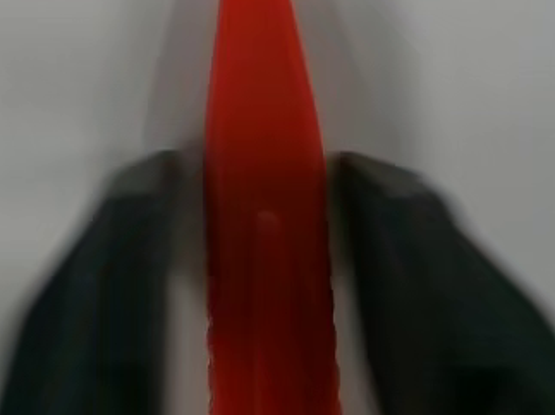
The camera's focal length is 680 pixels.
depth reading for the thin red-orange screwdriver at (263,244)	95 mm
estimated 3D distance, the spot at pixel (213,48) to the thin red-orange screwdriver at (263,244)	31 mm
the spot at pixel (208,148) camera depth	100 mm
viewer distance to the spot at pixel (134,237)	80 mm
